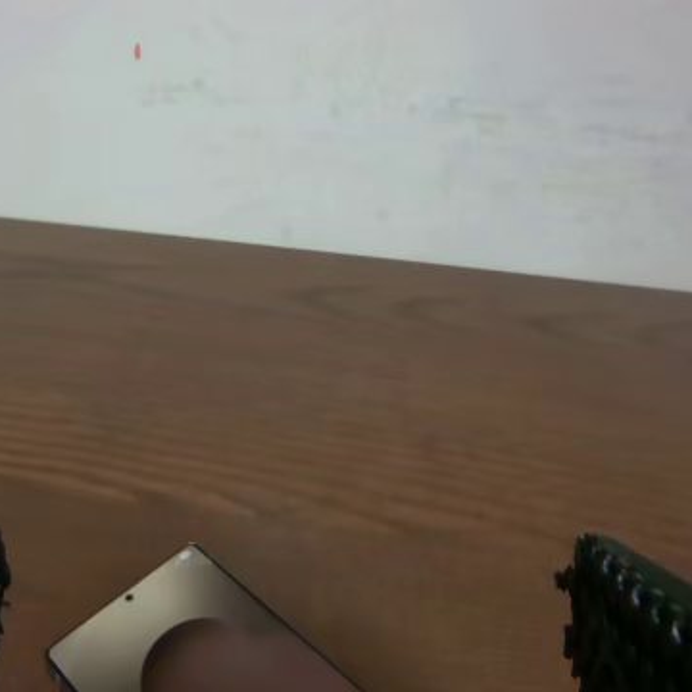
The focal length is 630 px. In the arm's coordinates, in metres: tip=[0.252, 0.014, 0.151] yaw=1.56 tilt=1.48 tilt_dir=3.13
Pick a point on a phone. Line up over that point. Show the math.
Phone: at (187, 635)
Where the gripper would land: below the picture
Error right in the picture ~ -0.032 m
Error up in the picture ~ 0.090 m
Picture right, in the arm's axes = (cos(yaw), sin(yaw)) = (cos(1.56), sin(1.56)) = (0.011, 1.000)
Picture up, in the arm's axes = (-sin(yaw), cos(yaw)) = (-1.000, 0.011)
Move = error right * picture right + error up * picture up = -0.032 * (0.011, 1.000) + 0.090 * (-1.000, 0.011) = (-0.090, -0.031) m
Goal = tip + move = (0.252, 0.014) + (-0.090, -0.031) = (0.162, -0.017) m
Distance to move = sqrt((-0.090)**2 + (-0.031)**2) = 0.095 m
Lined up before moving (within 0.02 m)? 0.095 >= 0.02, so no
